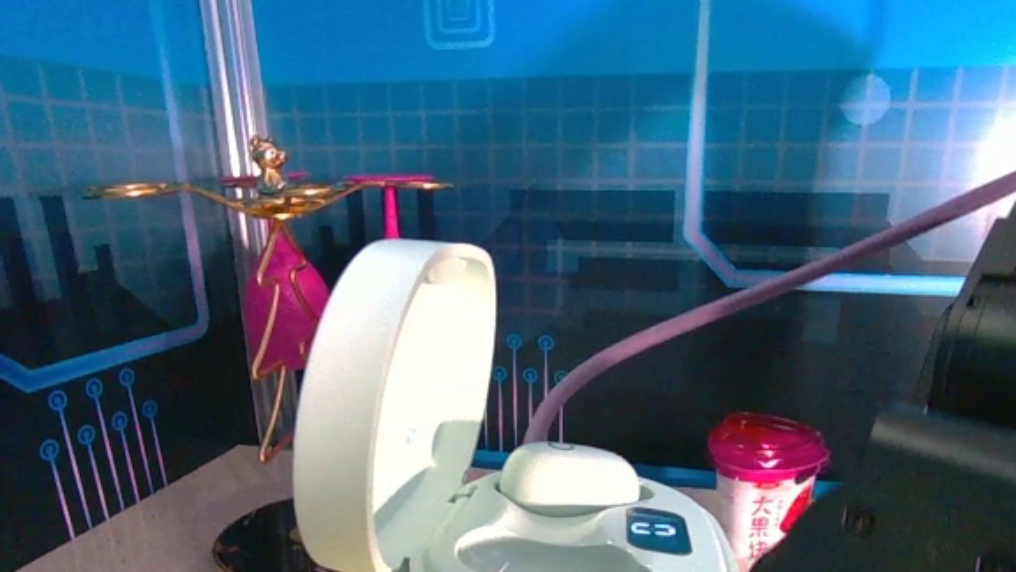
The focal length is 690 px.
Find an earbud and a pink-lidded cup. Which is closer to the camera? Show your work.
Earbud: at (558, 481), depth ≈ 9.6 cm
Pink-lidded cup: at (769, 458), depth ≈ 51.7 cm
Compare the depths: 9.6 < 51.7
Answer: earbud
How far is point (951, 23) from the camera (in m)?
0.604
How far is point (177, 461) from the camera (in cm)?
73.0
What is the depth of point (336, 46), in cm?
73.0
